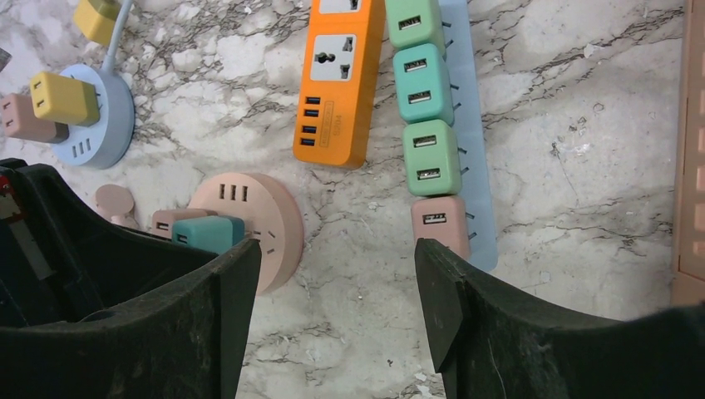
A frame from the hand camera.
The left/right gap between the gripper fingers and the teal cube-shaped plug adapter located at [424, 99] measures 5 cm to the right.
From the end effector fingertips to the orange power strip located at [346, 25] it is 18 cm.
